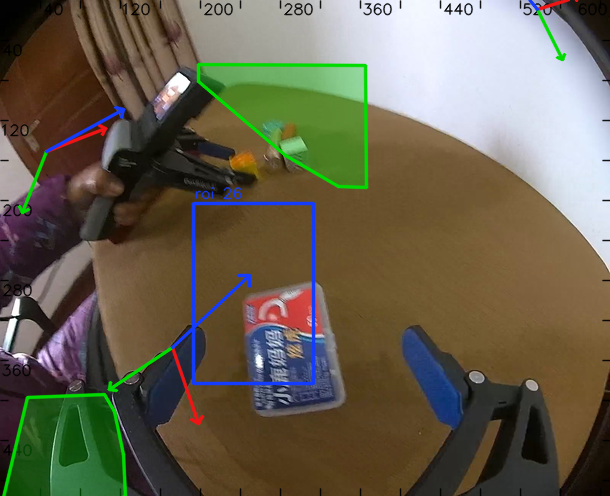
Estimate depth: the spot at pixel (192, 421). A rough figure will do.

about 16 cm

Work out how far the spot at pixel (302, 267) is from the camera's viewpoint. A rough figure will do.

about 22 cm

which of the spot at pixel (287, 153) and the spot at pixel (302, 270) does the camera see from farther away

the spot at pixel (287, 153)

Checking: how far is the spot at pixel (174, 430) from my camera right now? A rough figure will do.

about 16 cm

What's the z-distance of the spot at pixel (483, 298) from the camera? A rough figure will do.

about 17 cm

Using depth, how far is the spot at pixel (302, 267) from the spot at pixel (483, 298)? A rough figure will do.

about 18 cm

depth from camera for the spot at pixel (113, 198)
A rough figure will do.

about 19 cm

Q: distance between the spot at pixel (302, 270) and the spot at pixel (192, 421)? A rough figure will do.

about 18 cm

